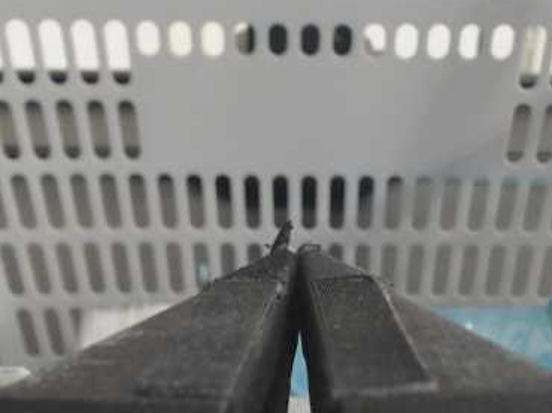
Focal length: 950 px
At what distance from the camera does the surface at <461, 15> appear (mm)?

Depth: 405 mm.

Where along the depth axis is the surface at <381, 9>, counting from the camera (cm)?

That's 40.2 cm.

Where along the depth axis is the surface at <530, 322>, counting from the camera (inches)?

That's 19.1 in.

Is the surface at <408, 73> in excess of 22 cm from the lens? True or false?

True

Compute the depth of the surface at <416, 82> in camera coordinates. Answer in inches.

The camera is 17.2 in from the surface at <416, 82>.

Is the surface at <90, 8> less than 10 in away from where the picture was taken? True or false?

False

